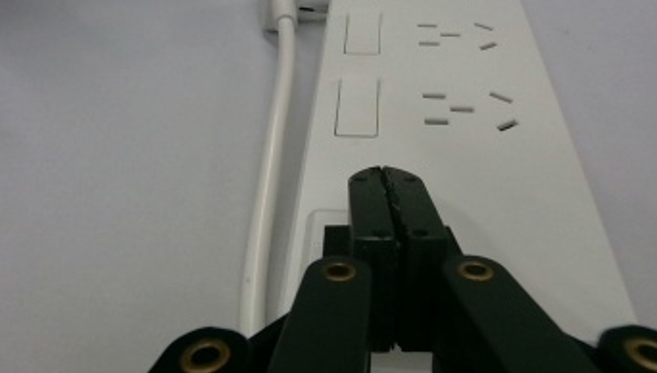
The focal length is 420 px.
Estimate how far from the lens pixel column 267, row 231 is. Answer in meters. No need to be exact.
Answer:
0.13 m
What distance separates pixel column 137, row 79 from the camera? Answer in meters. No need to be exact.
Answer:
0.20 m
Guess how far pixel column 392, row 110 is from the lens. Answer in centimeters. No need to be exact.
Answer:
14 cm
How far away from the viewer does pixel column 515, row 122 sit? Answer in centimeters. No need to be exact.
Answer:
13 cm
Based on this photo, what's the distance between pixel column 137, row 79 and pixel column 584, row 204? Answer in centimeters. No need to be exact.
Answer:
19 cm
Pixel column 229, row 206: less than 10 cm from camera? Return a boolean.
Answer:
false
